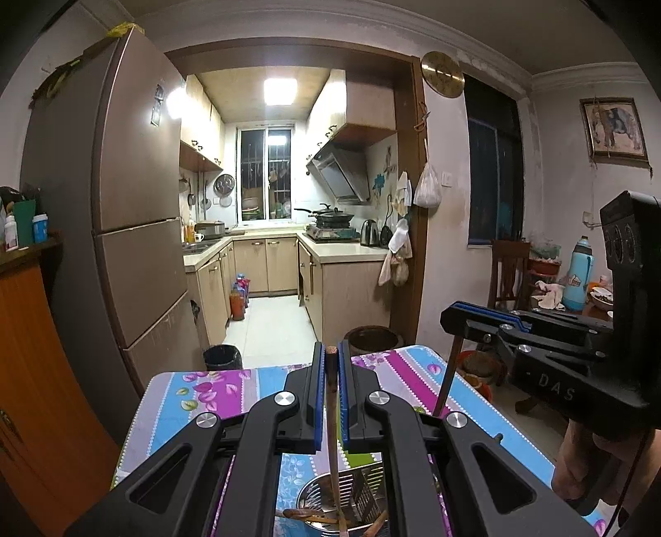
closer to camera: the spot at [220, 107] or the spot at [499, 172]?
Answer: the spot at [499, 172]
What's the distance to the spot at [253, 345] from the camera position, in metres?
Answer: ~2.05 metres
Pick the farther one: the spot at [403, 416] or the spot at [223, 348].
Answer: the spot at [223, 348]
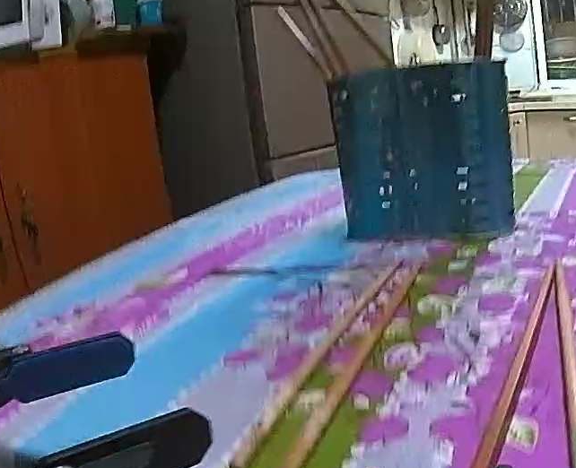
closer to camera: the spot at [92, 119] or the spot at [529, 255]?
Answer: the spot at [529, 255]
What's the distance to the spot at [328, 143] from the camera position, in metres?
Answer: ~1.30 metres
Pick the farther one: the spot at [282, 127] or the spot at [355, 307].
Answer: the spot at [282, 127]
